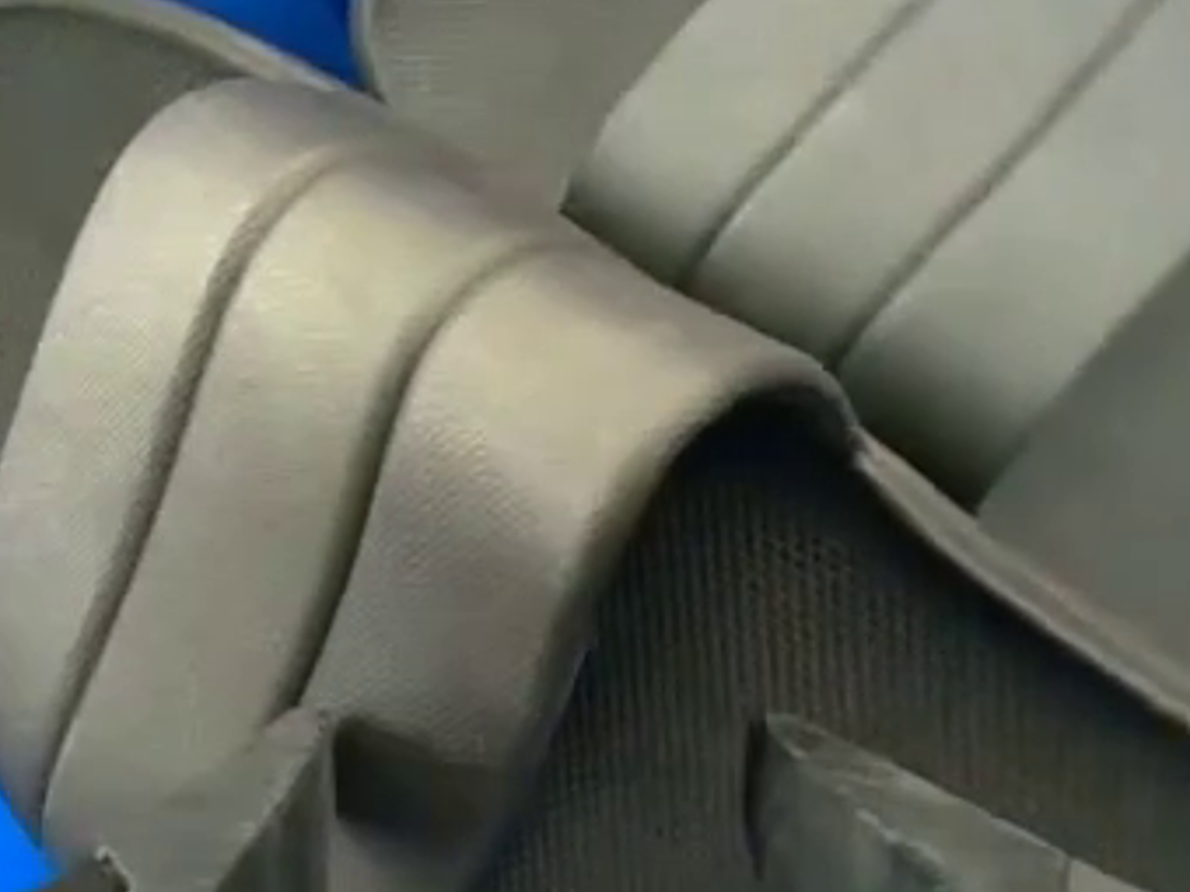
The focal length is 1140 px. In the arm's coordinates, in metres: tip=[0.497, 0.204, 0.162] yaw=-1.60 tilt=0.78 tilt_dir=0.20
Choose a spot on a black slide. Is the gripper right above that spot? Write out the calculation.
Black slide: pixel (365, 449)
Spot straight below the gripper: (545, 760)
Error right in the image ≈ -0.013 m
Error up in the image ≈ 0.026 m
Image right, in the arm's axes = (cos(yaw), sin(yaw)) = (cos(-1.60), sin(-1.60)) = (-0.029, -1.000)
Image up, in the arm's axes = (-sin(yaw), cos(yaw)) = (1.000, -0.029)
Move = error right * image right + error up * image up = -0.013 * (-0.029, -1.000) + 0.026 * (1.000, -0.029) = (0.026, 0.012) m
New position = tip + move = (0.497, 0.204) + (0.026, 0.012) = (0.523, 0.216) m
Distance to move = sqrt(0.026^2 + 0.012^2) = 0.029 m
Lined up (within 0.02 m)? 0.029 >= 0.02, so no
